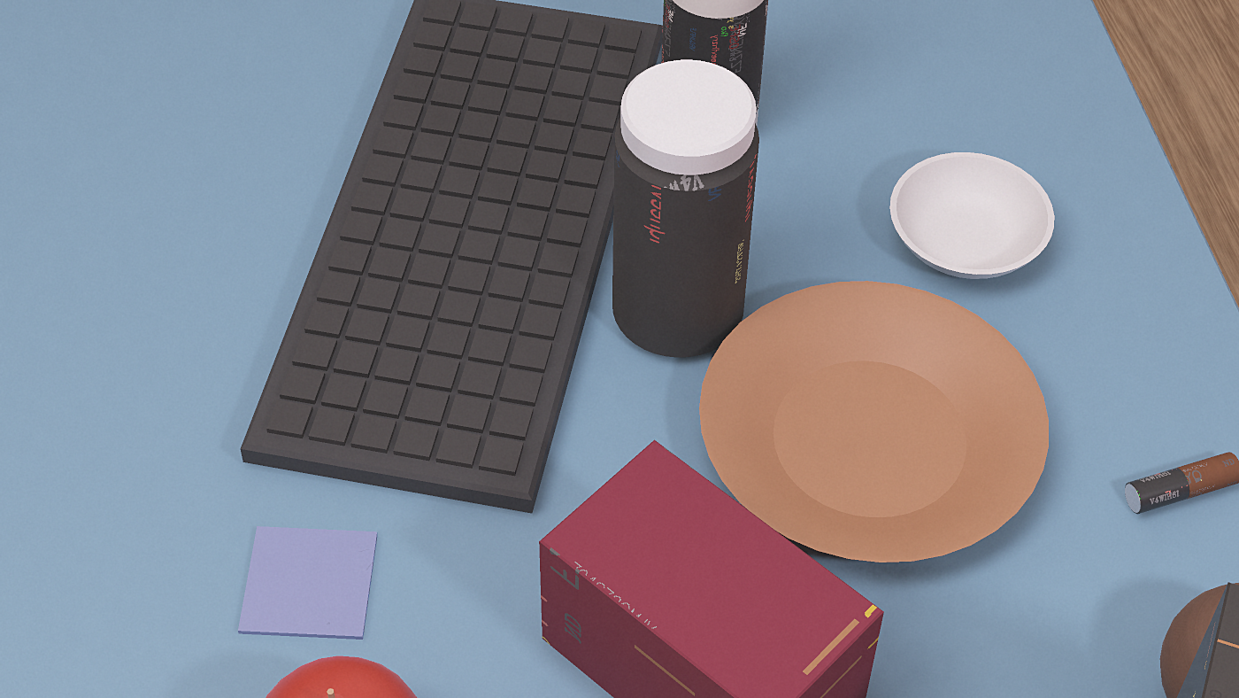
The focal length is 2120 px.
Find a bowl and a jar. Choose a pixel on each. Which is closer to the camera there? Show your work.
Bowl: pixel (972, 214), depth ~ 102.3 cm
Jar: pixel (683, 206), depth ~ 88.4 cm
Comparison: 88.4 < 102.3
Closer to the camera: jar
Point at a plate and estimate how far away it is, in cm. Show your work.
Position in the image: (873, 422)
Opposite edges: (700, 402), (1048, 440)
Apparent size = sqrt((1048 - 700)**2 + (440 - 402)**2) = 350 px
Actual size ~ 15.2 cm
Distance = focal length * actual size / apparent size = 2120 * 15.2 / 350 = 92.1 cm
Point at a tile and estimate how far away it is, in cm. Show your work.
Position in the image: (308, 583)
Opposite edges: (246, 579), (370, 585)
Apparent size = sqrt((370 - 246)**2 + (585 - 579)**2) = 124 px
Actual size ~ 5.2 cm
Distance = focal length * actual size / apparent size = 2120 * 5.2 / 124 = 88.9 cm
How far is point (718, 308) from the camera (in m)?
0.944
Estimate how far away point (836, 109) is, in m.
1.072
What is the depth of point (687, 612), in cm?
80.1
